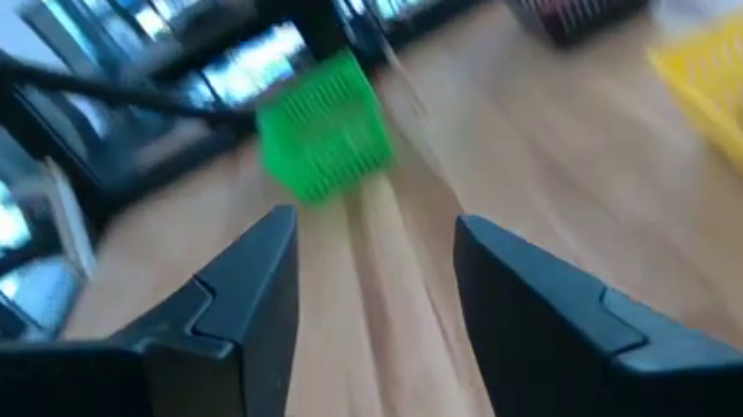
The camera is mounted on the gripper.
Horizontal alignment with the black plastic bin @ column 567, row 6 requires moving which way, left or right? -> I'd say right.
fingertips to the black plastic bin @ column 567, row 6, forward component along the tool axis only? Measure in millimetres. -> Approximately 385 millimetres.
